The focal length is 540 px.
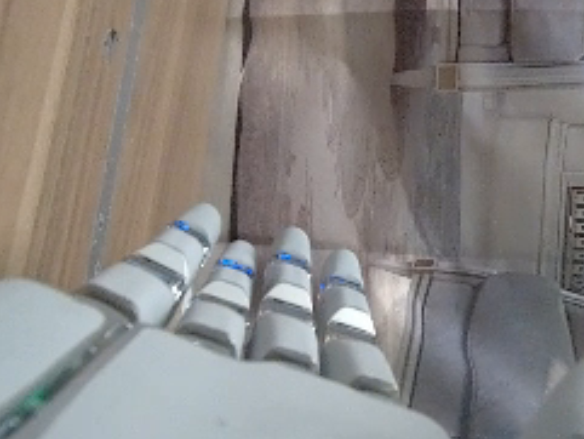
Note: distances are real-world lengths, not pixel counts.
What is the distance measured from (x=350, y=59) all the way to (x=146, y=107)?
285 mm

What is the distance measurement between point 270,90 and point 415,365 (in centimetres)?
31.0

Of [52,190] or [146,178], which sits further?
[146,178]

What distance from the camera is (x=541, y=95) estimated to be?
510 mm

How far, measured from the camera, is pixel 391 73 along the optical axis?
0.571 metres

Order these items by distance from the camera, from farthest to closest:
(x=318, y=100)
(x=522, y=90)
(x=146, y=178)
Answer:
(x=318, y=100) → (x=522, y=90) → (x=146, y=178)

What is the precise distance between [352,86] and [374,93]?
2.5 centimetres

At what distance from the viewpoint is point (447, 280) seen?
55.0 centimetres

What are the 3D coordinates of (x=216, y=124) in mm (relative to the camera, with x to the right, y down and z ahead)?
(-73, -91, 591)

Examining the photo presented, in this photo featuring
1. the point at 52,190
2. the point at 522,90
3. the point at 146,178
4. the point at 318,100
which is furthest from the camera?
the point at 318,100

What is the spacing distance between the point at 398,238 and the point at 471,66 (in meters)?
0.182

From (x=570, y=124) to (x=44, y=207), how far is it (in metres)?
0.461

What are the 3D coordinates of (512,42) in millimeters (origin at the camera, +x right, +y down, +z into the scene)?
(226, -167, 523)

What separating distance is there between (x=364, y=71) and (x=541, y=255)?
0.260 metres

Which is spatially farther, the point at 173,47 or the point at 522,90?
the point at 522,90

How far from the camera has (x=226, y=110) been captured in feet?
1.958

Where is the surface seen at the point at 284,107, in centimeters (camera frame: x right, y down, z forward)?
(-0.3, -11.1, 59.6)

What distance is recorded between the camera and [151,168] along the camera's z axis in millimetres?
395

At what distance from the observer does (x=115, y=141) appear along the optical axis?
32.2 centimetres

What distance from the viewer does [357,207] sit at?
0.575m

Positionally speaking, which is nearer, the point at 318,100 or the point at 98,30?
the point at 98,30

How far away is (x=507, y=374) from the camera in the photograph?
0.511 m

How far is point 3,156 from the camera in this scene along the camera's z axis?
8.39 inches
